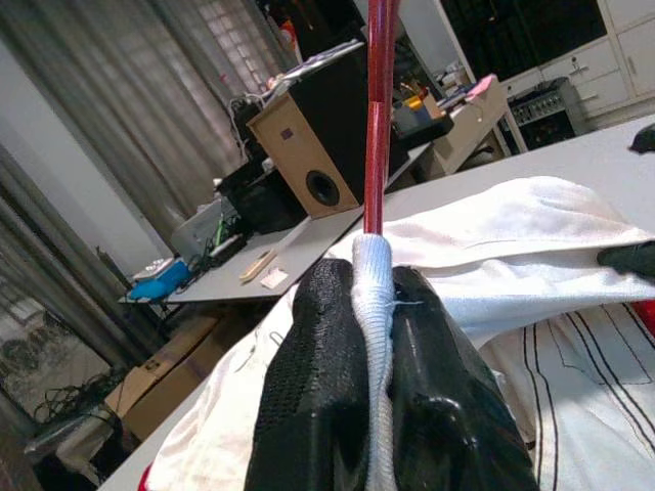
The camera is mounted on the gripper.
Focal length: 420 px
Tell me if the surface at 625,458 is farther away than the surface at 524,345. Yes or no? No.
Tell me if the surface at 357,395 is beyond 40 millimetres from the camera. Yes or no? Yes.
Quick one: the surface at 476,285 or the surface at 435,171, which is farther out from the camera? The surface at 435,171.
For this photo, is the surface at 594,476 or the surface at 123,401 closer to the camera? The surface at 594,476.
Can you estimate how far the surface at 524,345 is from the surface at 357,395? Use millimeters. Approximately 231 millimetres.
